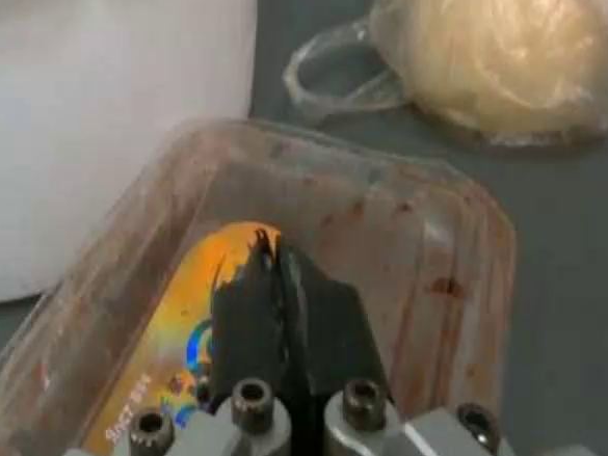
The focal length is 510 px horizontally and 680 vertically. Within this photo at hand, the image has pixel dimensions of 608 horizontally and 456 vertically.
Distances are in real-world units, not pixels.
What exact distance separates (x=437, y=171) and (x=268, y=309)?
0.103 m

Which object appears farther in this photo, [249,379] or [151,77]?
[151,77]

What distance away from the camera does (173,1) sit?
13.6cm

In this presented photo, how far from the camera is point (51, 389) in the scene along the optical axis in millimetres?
146

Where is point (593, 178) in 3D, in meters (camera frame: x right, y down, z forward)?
(0.099, -0.012, 0.192)

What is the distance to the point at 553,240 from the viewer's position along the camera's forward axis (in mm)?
176

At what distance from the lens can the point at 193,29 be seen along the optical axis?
14.9 cm

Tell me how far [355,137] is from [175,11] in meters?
0.092

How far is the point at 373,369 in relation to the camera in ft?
0.332

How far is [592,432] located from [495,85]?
0.094 metres

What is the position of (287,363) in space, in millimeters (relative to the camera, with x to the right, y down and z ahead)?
(-4, 21, 103)

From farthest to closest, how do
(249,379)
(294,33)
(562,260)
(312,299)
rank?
(294,33) > (562,260) > (312,299) > (249,379)

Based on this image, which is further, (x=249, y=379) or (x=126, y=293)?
(x=126, y=293)

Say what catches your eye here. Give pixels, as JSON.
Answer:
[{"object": "tray", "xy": [406, 241]}]

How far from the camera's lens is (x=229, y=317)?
0.358ft

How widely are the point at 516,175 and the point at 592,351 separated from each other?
0.193 ft

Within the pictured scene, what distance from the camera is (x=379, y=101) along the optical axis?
224 millimetres

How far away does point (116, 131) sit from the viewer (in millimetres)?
139
